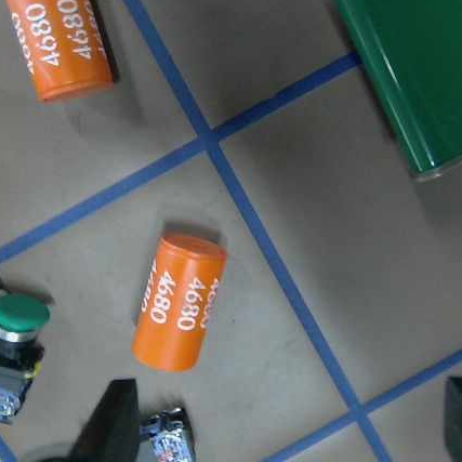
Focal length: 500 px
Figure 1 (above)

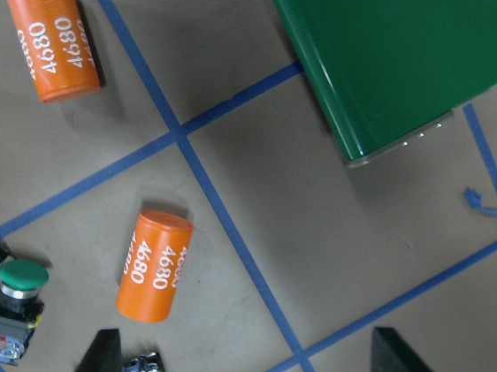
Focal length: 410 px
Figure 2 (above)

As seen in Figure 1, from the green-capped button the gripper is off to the right.
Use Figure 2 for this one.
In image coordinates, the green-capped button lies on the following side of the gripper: left.
